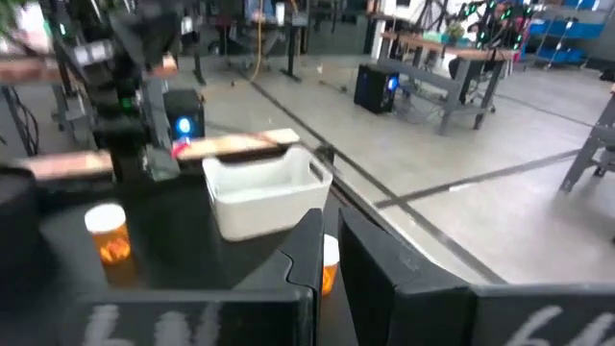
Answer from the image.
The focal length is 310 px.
distance from camera to pixel (x=274, y=101)? No need to be exact.

The camera is separated from pixel (x=274, y=101) by 3.8 m.

Camera distance of pixel (x=267, y=68)? No need to be exact.

Pixel (x=267, y=68) is at a depth of 4.9 m.

Can you tell how far pixel (x=217, y=16) is from the camera? No need to be exact.

Pixel (x=217, y=16) sits 3.9 m from the camera.

